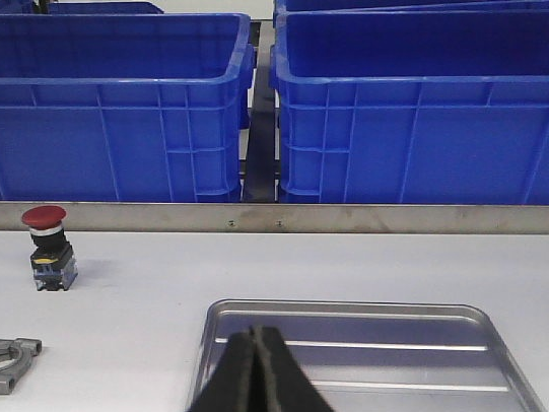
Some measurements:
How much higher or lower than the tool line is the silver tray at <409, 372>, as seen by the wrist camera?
6.2 in down.
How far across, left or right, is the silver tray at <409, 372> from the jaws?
4.6 in to the right.
